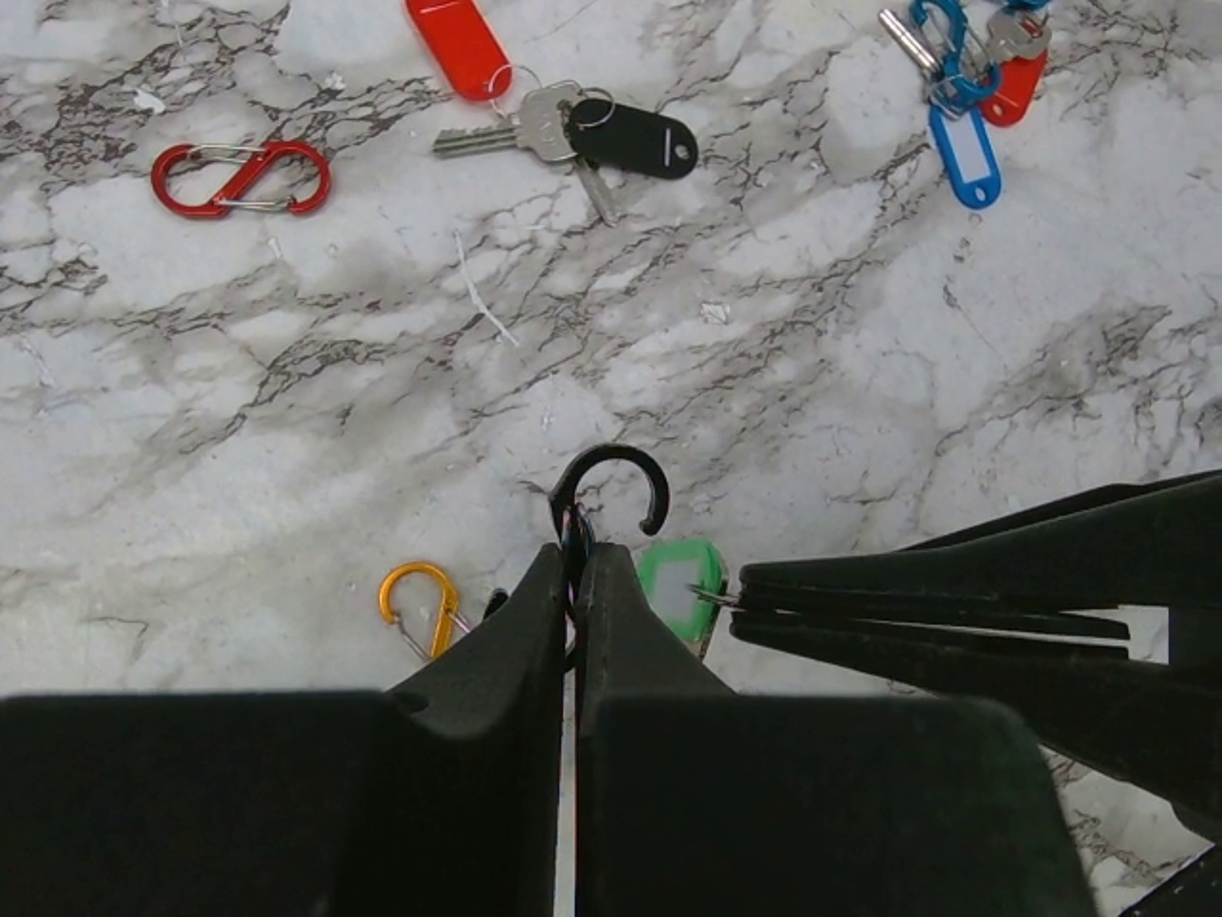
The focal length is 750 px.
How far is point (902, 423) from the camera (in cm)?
28.2
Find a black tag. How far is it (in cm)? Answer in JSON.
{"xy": [617, 134], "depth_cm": 25.8}
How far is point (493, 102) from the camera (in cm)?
25.0
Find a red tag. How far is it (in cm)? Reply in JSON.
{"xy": [1003, 109], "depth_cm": 30.4}
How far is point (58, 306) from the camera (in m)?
0.218
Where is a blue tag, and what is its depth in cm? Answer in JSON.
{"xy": [965, 148], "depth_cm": 29.8}
